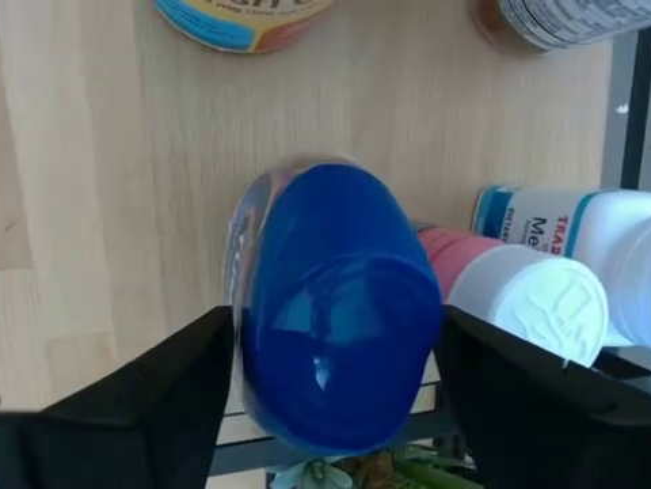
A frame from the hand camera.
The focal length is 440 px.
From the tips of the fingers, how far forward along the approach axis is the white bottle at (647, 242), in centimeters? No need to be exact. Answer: 1
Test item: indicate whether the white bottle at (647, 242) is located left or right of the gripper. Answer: right
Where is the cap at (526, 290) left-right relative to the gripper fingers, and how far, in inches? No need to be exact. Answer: right 2
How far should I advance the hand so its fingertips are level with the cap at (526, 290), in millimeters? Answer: 7
